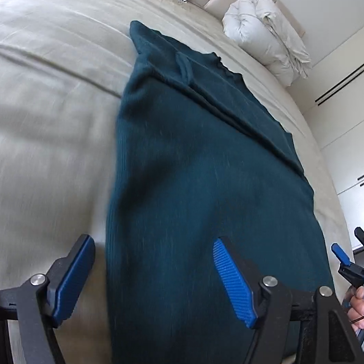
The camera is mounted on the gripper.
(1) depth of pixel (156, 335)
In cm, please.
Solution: 9.9 cm.
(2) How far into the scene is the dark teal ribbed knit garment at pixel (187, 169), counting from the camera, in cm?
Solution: 18.8 cm.
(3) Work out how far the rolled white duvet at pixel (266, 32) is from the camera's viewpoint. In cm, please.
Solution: 101.5 cm.
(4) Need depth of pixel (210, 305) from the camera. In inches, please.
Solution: 5.2 in.
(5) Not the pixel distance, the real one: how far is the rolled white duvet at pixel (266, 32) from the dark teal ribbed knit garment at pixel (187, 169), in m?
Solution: 1.378 m.
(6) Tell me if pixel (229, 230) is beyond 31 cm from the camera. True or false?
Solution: False.
